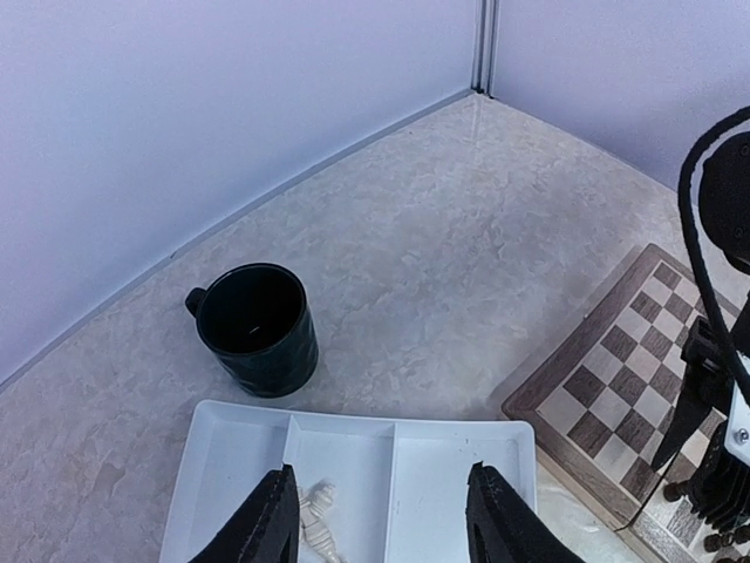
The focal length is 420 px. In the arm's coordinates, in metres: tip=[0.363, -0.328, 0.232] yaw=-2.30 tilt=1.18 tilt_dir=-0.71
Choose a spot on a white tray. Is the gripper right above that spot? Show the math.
White tray: pixel (396, 472)
Spot straight below the gripper: (395, 550)
Error right in the picture ≈ 0.002 m
Error up in the picture ≈ 0.062 m
Picture right, in the arm's axes = (cos(yaw), sin(yaw)) = (cos(-2.30), sin(-2.30)) = (-0.666, -0.746)
Picture up, in the arm's axes = (-sin(yaw), cos(yaw)) = (0.746, -0.666)
Move = error right · picture right + error up · picture up = 0.002 · (-0.666, -0.746) + 0.062 · (0.746, -0.666) = (0.045, -0.043) m
New position = tip + move = (0.363, -0.328) + (0.045, -0.043) = (0.408, -0.371) m
Length of the move = √(0.045² + (-0.043)²) = 0.062 m
Lined up (within 0.02 m)? 0.062 ≥ 0.02, so no
